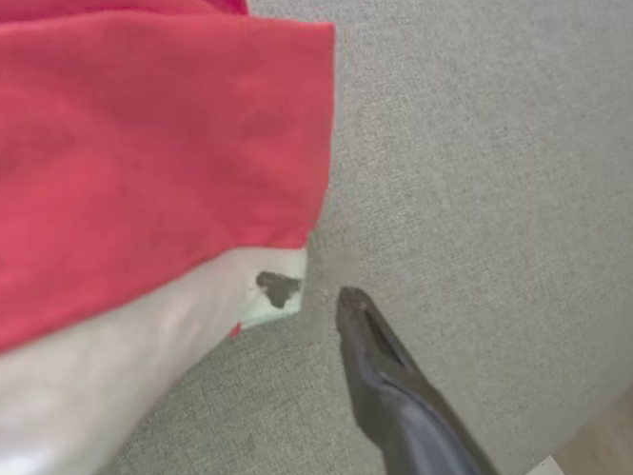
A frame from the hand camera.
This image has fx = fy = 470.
Of point (503, 289) and the seat at pixel (531, 122), the one farther from the camera is the seat at pixel (531, 122).
Point (452, 359) has a depth from the camera of 10.3 inches.
Of the two, point (480, 399) and point (197, 401), the farther is point (480, 399).
Measured from the camera, the closer of point (507, 267) and point (199, 443) is point (199, 443).
The depth at point (539, 259) is 12.3 inches.
Measured point to point, point (199, 443) and the seat at pixel (531, 122) are 11.6 inches apart.
